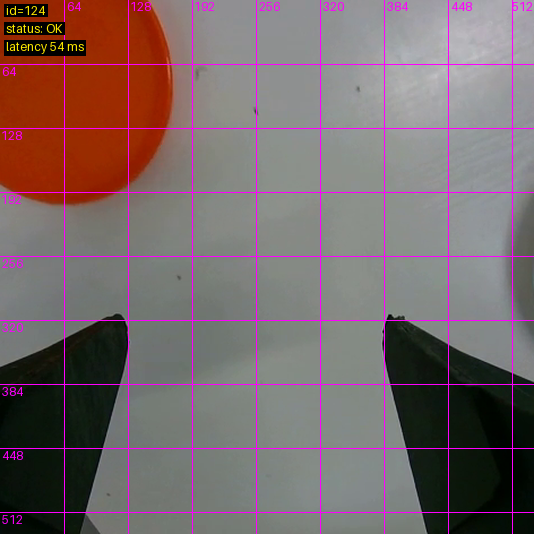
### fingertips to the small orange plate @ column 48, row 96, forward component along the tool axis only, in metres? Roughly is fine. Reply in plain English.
0.18 m in the pointing direction.

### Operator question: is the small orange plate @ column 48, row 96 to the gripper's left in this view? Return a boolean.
true

